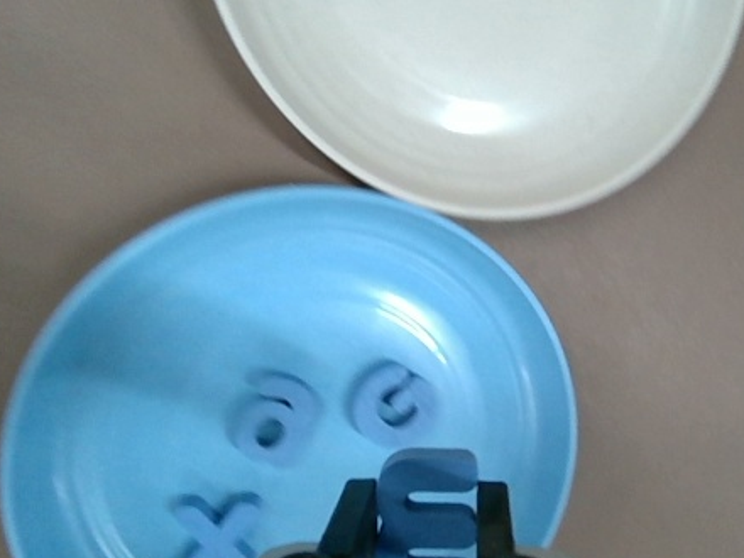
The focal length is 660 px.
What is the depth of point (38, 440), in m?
0.204
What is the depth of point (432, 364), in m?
0.252
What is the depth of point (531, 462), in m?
0.262
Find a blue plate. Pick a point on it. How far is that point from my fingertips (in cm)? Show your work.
Where the fingertips would meet: pixel (425, 539), depth ≈ 16.4 cm
Blue plate: pixel (313, 284), depth ≈ 23.3 cm
Ahead = object depth - fingertip depth = 23.3 - 16.4 = 6.9 cm
Right of the fingertips ≈ -4.4 cm
Down from the fingertips ≈ -6.5 cm
Distance = √(ahead² + right² + down²) = √(6.9² + (-4.4)² + (-6.5)²) = 10.5 cm
